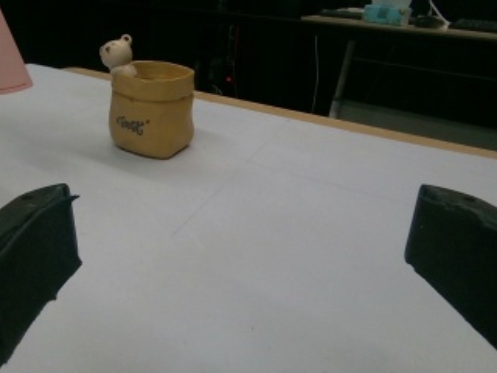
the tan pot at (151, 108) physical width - 7.7 centimeters
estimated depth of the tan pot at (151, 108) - 30.0 centimeters
